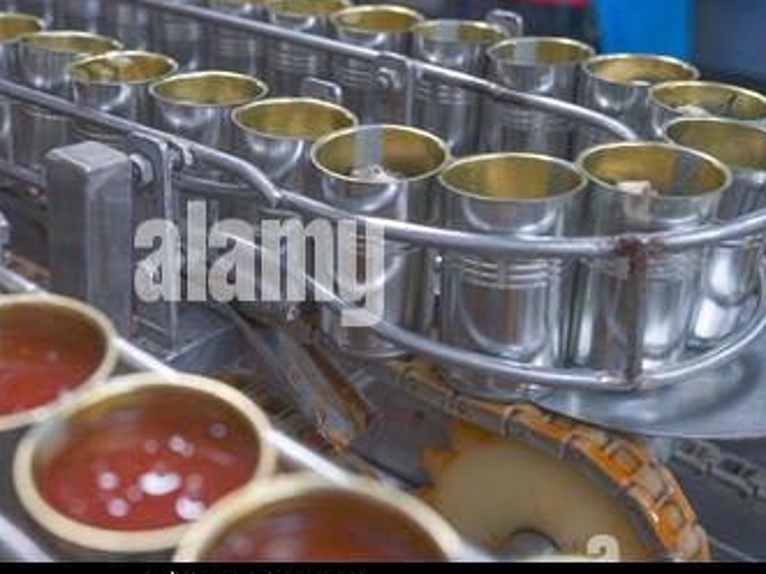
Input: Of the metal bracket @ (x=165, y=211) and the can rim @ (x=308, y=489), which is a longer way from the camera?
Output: The metal bracket
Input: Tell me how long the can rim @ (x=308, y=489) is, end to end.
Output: Approx. 5.6 centimetres
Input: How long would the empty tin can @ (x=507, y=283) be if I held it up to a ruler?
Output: Approx. 7.7 centimetres
